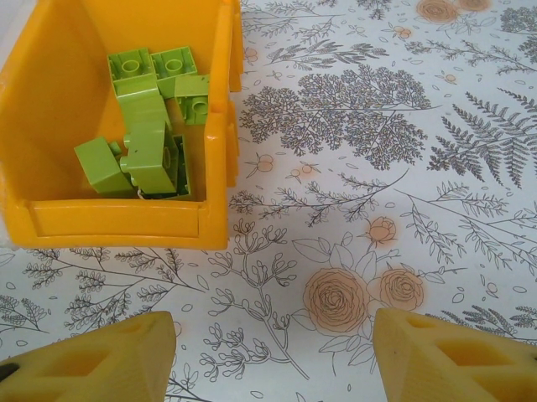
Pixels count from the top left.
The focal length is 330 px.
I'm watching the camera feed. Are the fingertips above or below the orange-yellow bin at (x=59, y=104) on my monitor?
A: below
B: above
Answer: A
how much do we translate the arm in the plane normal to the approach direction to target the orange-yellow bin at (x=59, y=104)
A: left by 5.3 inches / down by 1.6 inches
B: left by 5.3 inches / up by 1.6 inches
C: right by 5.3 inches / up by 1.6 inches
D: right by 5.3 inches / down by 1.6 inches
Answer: B
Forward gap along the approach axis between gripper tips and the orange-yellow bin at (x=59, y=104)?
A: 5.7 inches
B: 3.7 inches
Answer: A
